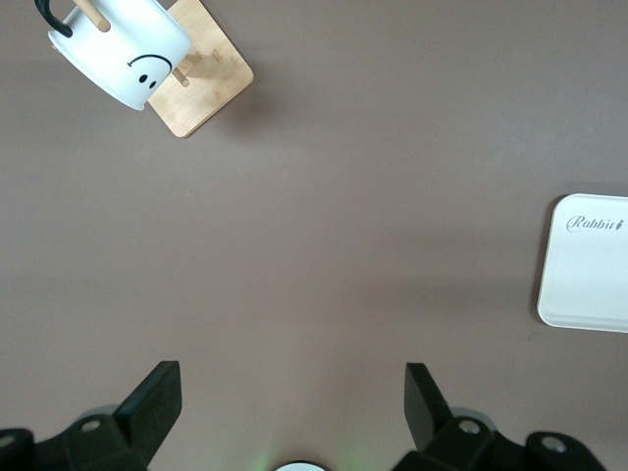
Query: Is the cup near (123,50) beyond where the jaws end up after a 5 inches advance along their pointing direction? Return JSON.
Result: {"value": true}
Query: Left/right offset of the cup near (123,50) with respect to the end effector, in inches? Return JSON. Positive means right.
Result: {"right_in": -6.3}
